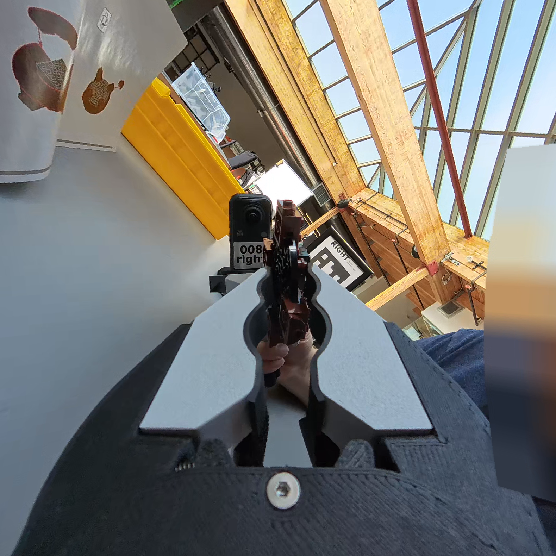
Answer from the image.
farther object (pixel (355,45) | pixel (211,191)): Pixel (355,45)
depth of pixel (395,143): 458.3 centimetres
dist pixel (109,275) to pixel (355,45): 492.1 centimetres
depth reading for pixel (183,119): 51.0 centimetres
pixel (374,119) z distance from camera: 435.8 centimetres
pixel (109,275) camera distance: 23.2 centimetres
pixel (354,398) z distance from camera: 6.8 centimetres
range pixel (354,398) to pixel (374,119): 513.9 centimetres
